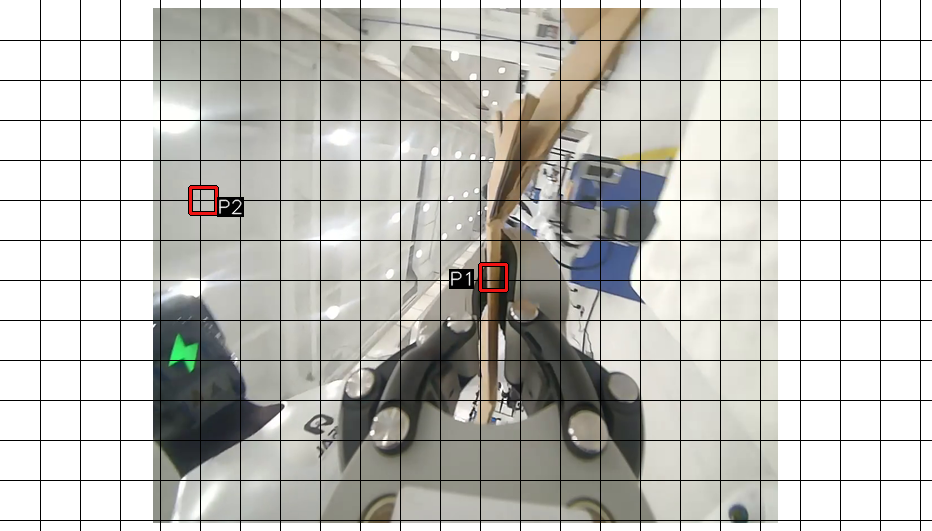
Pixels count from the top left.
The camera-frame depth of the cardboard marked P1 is 0.1 metres.
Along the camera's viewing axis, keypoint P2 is 2.8 metres out.
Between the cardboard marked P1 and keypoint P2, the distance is 4.0 metres.
